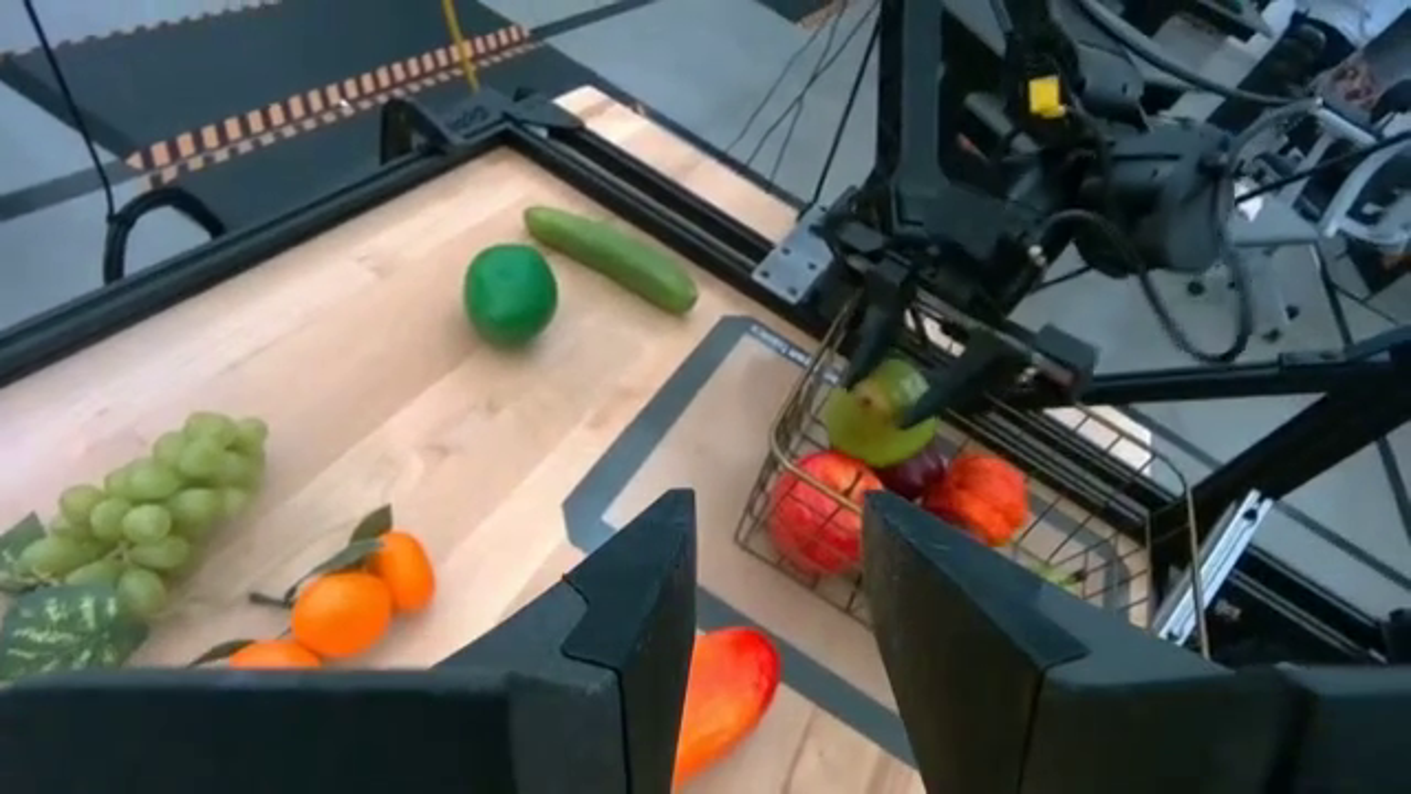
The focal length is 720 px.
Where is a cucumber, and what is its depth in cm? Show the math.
Position in the image: (633, 263)
Opposite edges: (529, 208), (696, 298)
Apparent size = sqrt((696 - 529)^2 + (298 - 208)^2) = 190 px
Actual size ≈ 16.3 cm
Distance = focal length * actual size / apparent size = 720 * 16.3 / 190 = 61.8 cm
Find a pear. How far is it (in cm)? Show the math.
Position in the image: (865, 409)
Opposite edges: (831, 446), (923, 394)
Apparent size = sqrt((923 - 831)^2 + (446 - 394)^2) = 106 px
Actual size ≈ 7.2 cm
Distance = focal length * actual size / apparent size = 720 * 7.2 / 106 = 48.9 cm
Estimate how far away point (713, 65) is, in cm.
295.5
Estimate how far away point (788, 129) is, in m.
2.833
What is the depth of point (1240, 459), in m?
0.572
